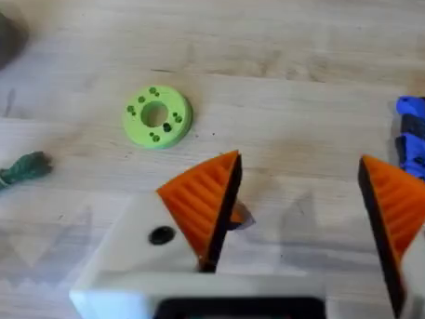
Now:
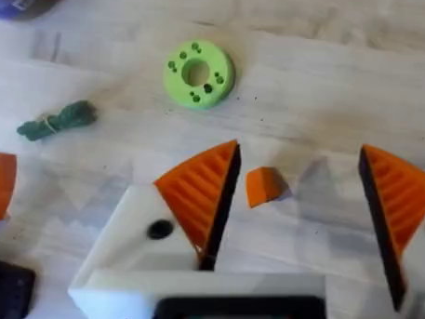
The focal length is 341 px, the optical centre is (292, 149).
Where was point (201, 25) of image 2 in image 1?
[157, 73]
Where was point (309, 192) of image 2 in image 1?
[270, 217]
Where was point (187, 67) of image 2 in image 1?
[146, 110]
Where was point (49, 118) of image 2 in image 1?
[1, 172]
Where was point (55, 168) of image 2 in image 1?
[5, 224]
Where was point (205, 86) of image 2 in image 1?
[165, 125]
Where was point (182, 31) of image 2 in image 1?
[139, 79]
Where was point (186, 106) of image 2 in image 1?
[145, 147]
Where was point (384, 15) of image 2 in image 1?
[321, 54]
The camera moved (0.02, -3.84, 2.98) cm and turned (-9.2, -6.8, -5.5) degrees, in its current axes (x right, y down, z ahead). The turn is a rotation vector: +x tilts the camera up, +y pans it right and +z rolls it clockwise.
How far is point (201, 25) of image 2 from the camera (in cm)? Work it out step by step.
Match in image 1: (157, 73)
Lens distortion: small
With the camera's turn undone = (157, 73) rotated by (9.2, 6.8, 5.5) degrees = (207, 6)
Parallax in y = 6 - 25 = -19 px
Pixels from centre = 6 - 149 = -143 px
Depth = (focal length * move down - pixels from centre * move ahead) / parallax = (341 * (-3.84) - (-143) * 2.98) / (-19) = (-1309.44 - (-426.14)) / (-19) = -883.3 / (-19) = 46.5 cm
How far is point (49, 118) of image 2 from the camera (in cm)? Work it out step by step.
Match in image 1: (1, 172)
Lens distortion: small
With the camera's turn undone = (1, 172) rotated by (9.2, 6.8, 5.5) degrees = (65, 93)
Parallax in y = 93 - 118 = -25 px
Pixels from centre = 93 - 149 = -56 px
Depth = (focal length * move down - pixels from centre * move ahead) / parallax = (341 * (-3.84) - (-56) * 2.98) / (-25) = (-1309.44 - (-166.88)) / (-25) = -1142.56 / (-25) = 45.7 cm
